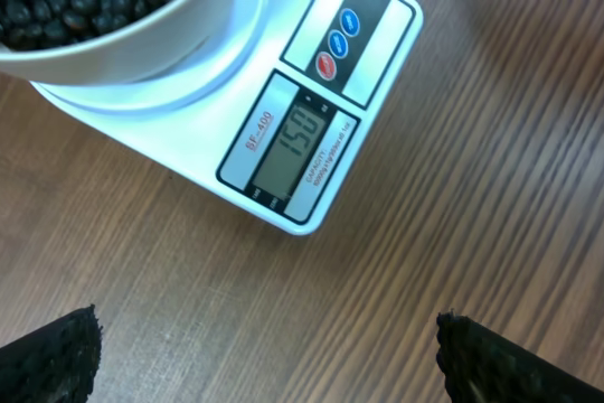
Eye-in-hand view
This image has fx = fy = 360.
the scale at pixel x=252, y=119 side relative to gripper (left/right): left
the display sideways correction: right: 1.4 cm
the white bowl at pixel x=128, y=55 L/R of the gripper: left
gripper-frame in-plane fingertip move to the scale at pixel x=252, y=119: left: 1.3 cm, up: 2.7 cm
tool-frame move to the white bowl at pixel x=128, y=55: left: 5.1 cm, up: 6.3 cm, forward: 6.5 cm
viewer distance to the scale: 19.5 cm
